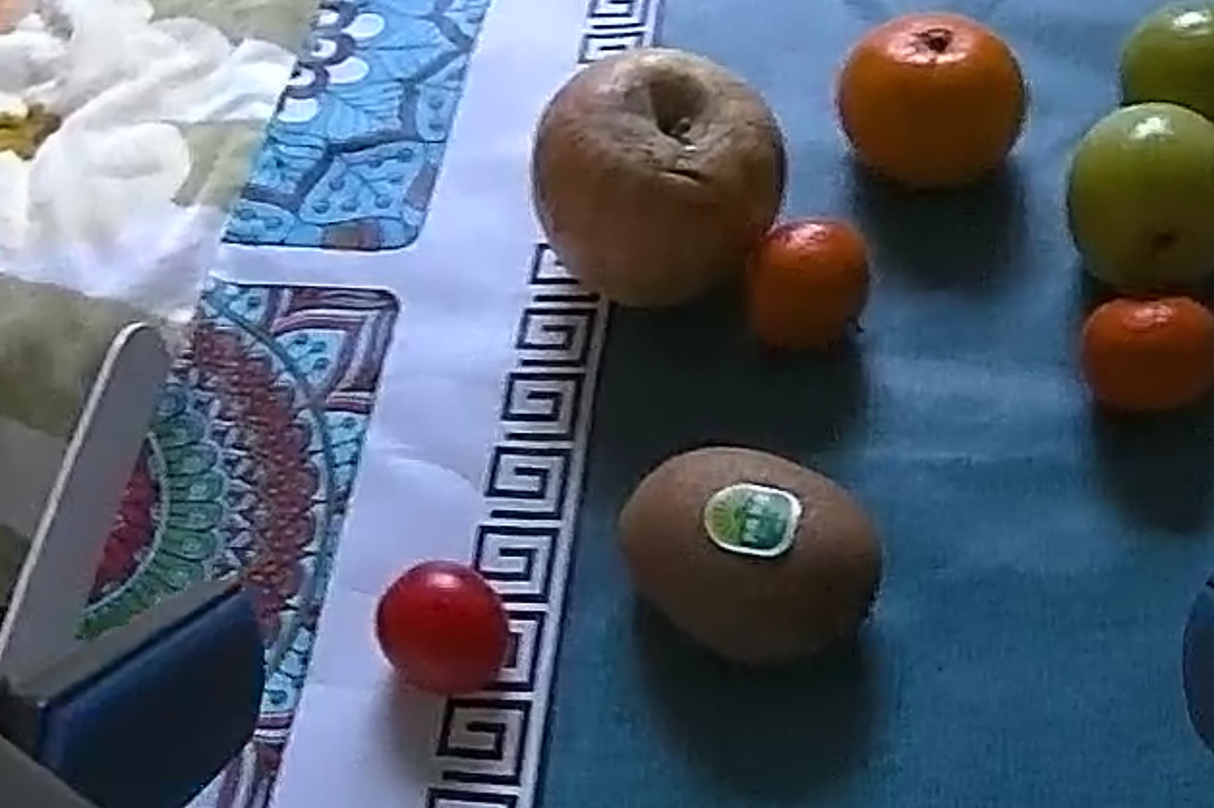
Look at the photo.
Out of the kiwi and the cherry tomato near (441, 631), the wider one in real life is the kiwi.
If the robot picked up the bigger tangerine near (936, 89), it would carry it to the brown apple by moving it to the left in the frame.
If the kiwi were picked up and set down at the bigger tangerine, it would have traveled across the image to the right.
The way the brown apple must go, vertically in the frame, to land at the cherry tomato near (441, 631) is down.
